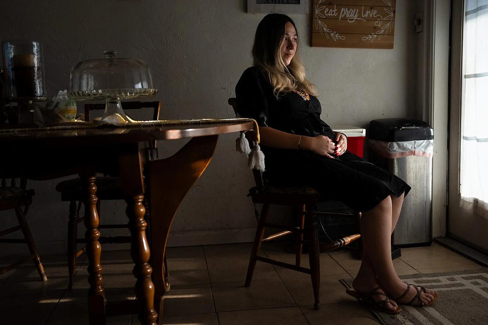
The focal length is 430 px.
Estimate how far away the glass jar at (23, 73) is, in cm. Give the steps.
Edges: (21, 40), (26, 99)
Actual size ≈ 20.6 cm
Apparent size = √((26 − 21)² + (99 − 40)²) = 59 px
Distance from the camera = focal length × actual size / apparent size = 430 × 20.6 / 59 = 150.1 cm
